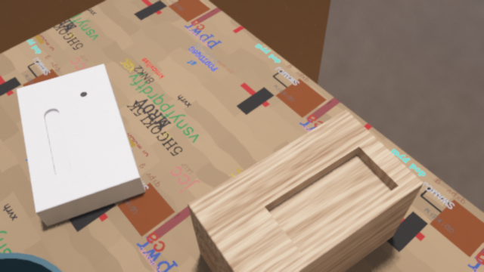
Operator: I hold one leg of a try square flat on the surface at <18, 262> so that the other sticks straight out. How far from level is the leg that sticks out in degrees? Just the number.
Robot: 10
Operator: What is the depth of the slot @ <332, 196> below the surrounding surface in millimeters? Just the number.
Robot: 8
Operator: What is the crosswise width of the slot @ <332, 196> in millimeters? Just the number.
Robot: 34
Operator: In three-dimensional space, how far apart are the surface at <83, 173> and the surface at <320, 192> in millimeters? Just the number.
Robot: 176
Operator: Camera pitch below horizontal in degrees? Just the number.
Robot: 54
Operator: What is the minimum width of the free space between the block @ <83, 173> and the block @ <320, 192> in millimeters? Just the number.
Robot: 67
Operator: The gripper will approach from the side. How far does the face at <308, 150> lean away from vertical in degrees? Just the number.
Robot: 90
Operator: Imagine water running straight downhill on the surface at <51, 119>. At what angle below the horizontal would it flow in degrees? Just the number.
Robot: 0
